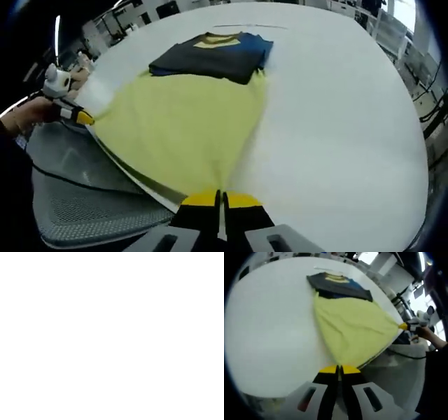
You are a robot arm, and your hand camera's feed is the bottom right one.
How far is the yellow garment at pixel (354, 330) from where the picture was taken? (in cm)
19.3 cm.
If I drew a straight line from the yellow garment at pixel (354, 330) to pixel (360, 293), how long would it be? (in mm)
240 mm.
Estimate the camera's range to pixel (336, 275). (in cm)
34.3 cm.
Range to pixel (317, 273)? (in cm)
28.1 cm.
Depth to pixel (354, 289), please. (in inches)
12.4 in.
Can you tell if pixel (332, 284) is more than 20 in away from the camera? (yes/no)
No.
